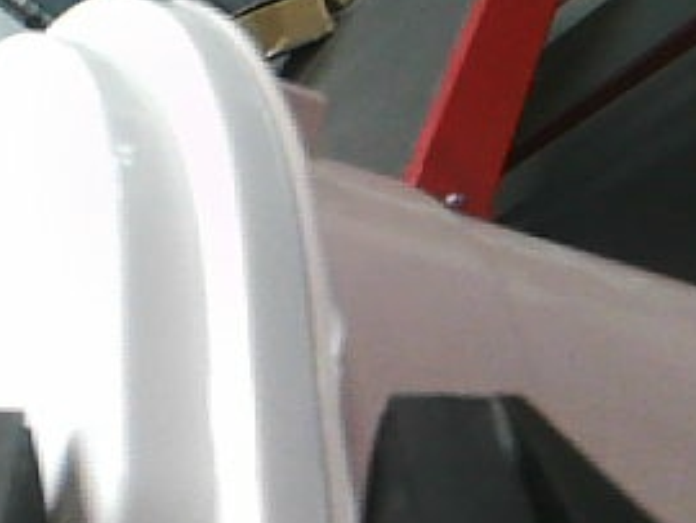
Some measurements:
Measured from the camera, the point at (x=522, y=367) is 22.0 centimetres away.
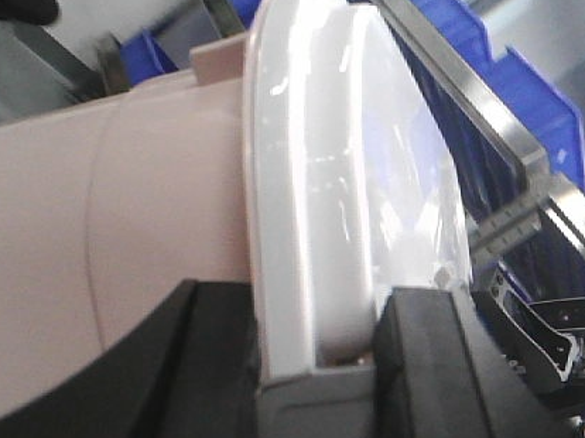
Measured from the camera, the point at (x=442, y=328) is 10.1 centimetres away.
